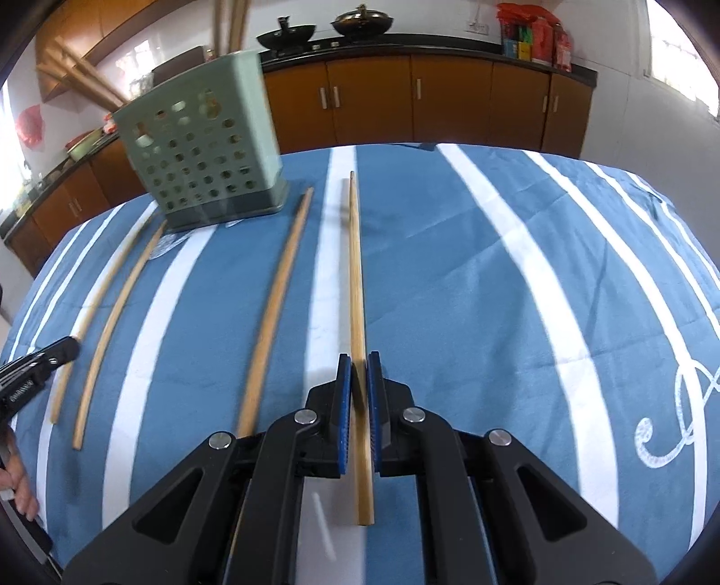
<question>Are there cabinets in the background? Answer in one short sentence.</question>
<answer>Yes, there are brown cabinets in the background.</answer>
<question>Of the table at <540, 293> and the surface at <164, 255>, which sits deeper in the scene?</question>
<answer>surface at <164, 255></answer>
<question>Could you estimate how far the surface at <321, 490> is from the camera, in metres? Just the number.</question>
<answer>0.094</answer>
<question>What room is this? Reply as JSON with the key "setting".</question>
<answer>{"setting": "kitchen"}</answer>
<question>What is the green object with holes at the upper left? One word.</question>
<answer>Basket</answer>
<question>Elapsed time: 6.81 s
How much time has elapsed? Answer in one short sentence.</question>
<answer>The elapsed time is 6.81 s.</answer>
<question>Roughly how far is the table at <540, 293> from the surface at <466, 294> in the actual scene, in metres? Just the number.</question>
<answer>0.050</answer>
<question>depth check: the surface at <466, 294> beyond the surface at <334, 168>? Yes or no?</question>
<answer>no</answer>
